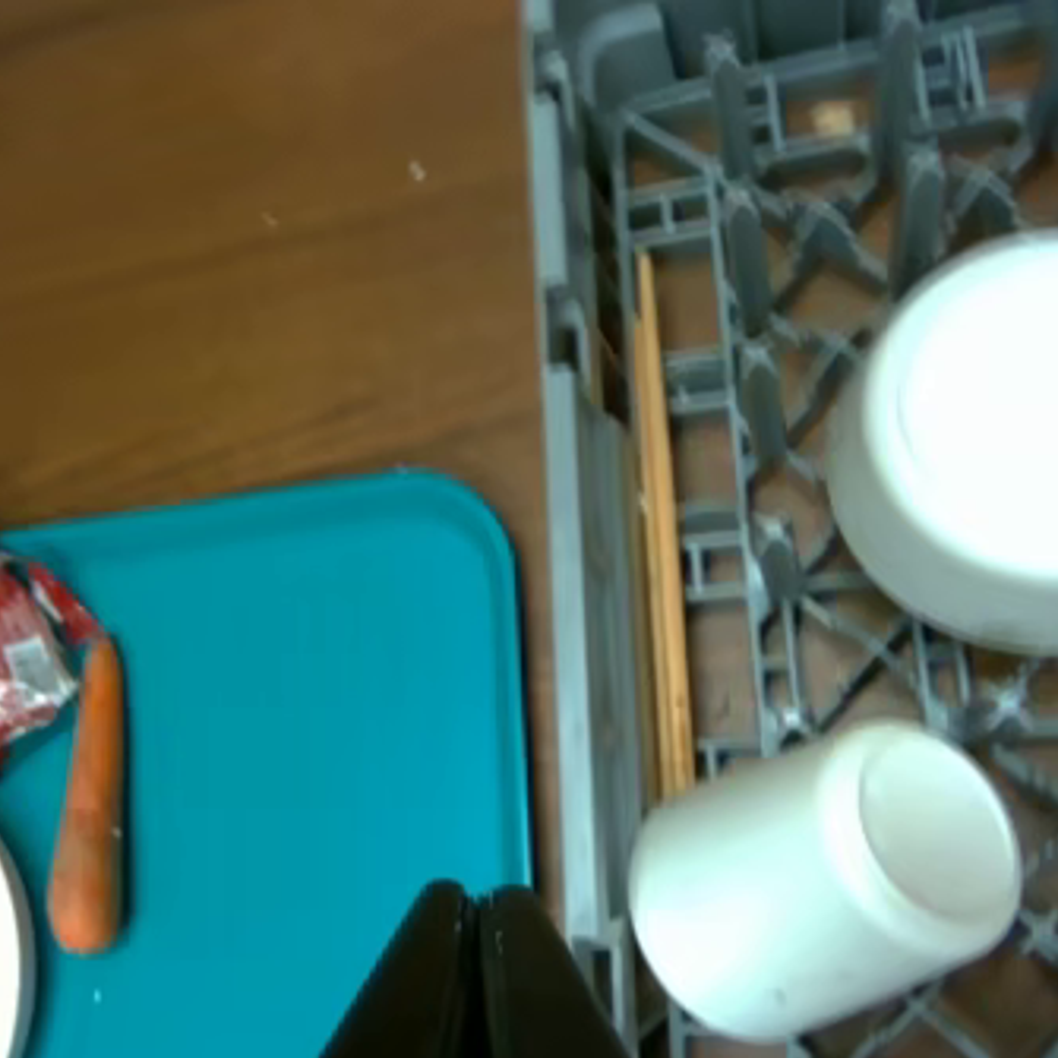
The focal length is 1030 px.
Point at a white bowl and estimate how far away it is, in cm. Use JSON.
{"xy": [1056, 424], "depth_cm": 26.0}
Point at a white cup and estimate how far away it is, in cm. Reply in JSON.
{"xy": [832, 866], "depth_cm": 23.2}
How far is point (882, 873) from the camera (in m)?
0.229
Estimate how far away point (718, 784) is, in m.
0.282
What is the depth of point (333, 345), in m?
0.455
